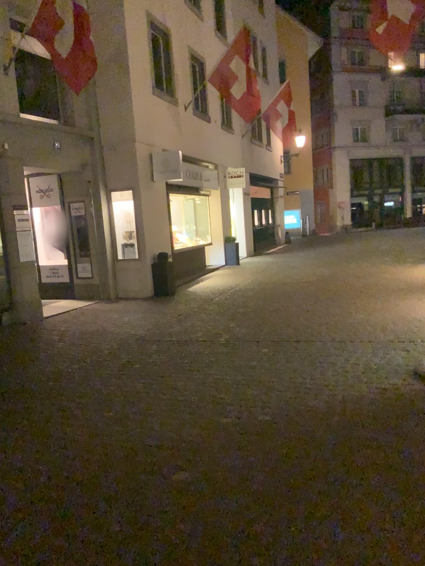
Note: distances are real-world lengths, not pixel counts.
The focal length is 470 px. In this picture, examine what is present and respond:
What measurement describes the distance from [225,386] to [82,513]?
186 centimetres

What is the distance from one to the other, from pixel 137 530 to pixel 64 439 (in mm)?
1371

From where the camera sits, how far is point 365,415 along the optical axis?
10.7 ft

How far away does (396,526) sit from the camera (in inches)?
83.8

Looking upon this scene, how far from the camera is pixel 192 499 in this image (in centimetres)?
255

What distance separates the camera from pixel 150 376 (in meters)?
4.76

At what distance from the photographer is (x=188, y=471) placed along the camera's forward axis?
2.84 meters

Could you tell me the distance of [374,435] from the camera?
297 centimetres

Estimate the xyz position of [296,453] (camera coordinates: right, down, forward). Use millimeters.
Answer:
(521, 1082, 2877)

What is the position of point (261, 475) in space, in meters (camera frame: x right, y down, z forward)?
(0.28, 1.14, 2.69)

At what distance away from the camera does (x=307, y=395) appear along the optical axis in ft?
12.3

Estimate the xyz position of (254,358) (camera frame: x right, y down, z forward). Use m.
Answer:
(0.45, 0.85, 4.89)

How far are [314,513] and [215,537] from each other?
50 cm

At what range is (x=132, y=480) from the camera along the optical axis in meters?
2.82

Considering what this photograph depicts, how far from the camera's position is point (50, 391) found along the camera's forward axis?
4.64 meters
